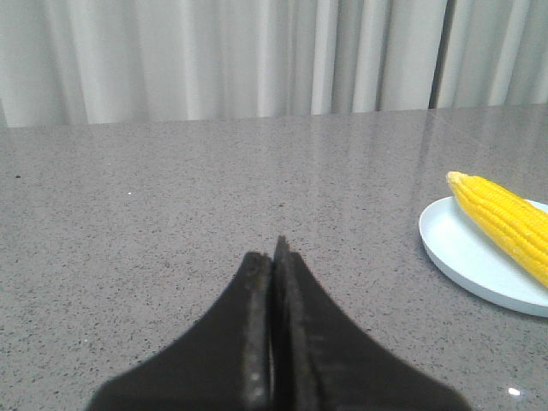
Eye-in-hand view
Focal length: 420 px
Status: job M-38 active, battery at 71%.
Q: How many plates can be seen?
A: One
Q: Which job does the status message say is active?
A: M-38
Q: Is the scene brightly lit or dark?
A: Brightly lit
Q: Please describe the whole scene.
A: A speckled grey surface stretches back to a pale, grooved panel. On the right, a bumpy yellow item rests on a pale plate that is cut off by the edge of the photo. A dark gripper pokes in from the bottom.
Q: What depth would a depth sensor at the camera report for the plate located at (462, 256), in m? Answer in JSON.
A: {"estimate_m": 0.408}
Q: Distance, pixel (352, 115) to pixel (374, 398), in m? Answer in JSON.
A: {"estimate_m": 0.787}
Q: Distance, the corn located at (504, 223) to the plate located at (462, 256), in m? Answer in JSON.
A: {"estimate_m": 0.048}
